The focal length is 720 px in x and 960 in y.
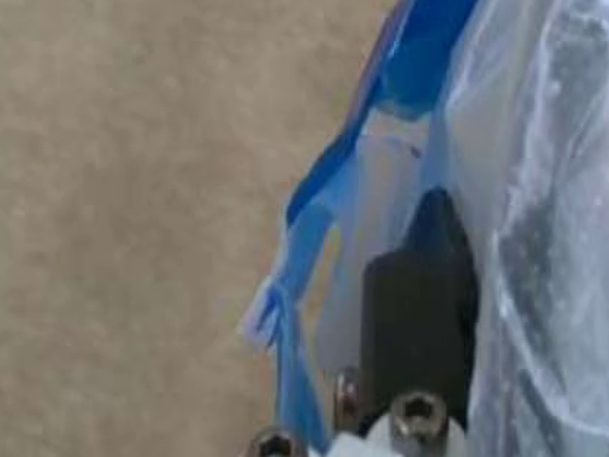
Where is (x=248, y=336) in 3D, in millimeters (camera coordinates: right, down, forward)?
(-30, 47, 421)

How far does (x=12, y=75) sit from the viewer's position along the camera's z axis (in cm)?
46.4

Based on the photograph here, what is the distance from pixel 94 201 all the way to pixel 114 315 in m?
0.056

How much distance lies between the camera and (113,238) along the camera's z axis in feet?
1.422

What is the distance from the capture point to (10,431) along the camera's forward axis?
39.2 cm

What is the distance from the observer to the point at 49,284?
1.379 ft

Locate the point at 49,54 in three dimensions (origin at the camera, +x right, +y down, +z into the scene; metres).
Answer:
(-0.156, -0.081, 0.471)

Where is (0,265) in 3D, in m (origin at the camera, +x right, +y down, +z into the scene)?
(-0.166, 0.016, 0.422)

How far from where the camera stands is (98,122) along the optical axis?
1.503ft

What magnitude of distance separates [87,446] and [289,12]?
0.817ft

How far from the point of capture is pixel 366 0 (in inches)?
20.21

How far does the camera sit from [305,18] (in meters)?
0.501

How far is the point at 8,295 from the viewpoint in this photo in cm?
41.6

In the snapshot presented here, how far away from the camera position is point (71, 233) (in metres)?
0.432
